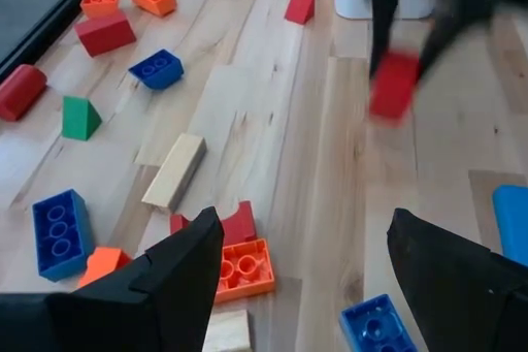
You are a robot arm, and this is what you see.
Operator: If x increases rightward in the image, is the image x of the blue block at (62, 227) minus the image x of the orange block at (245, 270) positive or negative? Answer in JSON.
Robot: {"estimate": "negative"}
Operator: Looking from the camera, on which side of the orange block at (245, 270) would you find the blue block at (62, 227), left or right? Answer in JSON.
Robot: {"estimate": "left"}
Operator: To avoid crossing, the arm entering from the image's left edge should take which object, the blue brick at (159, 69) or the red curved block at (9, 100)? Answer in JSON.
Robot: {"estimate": "the red curved block"}
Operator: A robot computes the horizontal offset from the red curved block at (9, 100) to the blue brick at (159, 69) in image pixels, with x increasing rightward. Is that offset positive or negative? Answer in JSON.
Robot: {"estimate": "positive"}
